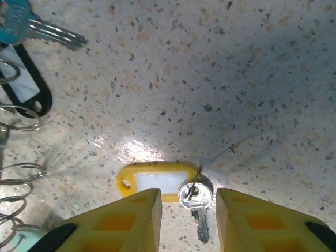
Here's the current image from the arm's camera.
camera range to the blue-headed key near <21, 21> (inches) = 4.7
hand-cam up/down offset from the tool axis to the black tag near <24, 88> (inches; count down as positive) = -1.2
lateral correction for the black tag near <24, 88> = left
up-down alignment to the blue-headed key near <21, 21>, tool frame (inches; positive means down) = -2.6
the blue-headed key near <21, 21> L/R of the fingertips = left
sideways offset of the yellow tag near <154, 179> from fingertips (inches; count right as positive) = -0.7
